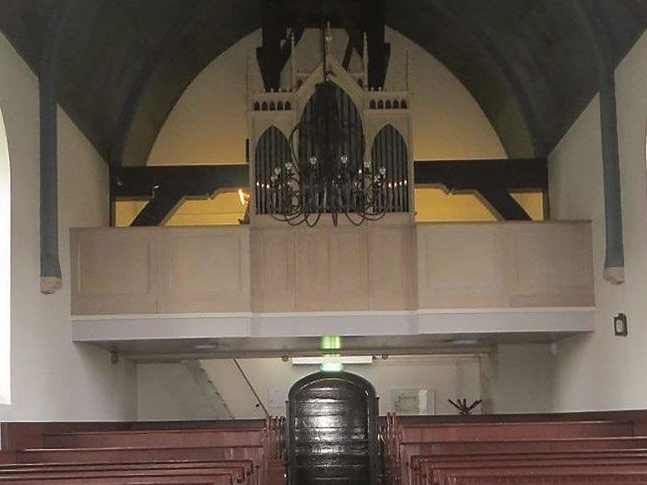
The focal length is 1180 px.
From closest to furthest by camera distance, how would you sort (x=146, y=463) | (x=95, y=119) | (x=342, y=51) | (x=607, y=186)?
(x=146, y=463), (x=607, y=186), (x=95, y=119), (x=342, y=51)

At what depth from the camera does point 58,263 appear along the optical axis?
538 inches

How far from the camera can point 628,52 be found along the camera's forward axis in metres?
13.2

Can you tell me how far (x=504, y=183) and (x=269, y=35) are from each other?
14.4 feet

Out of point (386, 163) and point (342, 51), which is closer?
point (386, 163)

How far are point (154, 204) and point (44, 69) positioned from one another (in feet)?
11.7

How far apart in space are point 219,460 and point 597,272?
6.23 m

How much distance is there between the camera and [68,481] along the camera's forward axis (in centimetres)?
765

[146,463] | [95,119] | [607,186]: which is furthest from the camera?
[95,119]

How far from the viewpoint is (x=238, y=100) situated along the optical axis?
1963 centimetres

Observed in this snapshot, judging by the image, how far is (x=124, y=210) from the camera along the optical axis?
19277 mm

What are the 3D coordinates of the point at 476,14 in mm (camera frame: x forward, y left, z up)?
(16754, -2175, 3242)

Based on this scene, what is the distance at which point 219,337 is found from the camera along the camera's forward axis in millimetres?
14972

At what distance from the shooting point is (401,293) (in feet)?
49.4

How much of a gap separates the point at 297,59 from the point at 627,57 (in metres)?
7.10

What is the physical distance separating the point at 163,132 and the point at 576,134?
722 centimetres

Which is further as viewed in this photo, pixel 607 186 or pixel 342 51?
pixel 342 51

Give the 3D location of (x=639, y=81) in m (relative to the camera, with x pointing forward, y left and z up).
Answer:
(12.89, -3.46, 1.76)

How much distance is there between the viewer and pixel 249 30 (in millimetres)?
19547

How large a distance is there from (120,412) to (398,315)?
5.22 metres

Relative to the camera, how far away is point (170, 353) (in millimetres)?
18173

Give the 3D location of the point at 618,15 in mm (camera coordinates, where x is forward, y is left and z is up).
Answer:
(13013, -3259, 2512)

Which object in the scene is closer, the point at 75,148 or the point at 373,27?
the point at 75,148
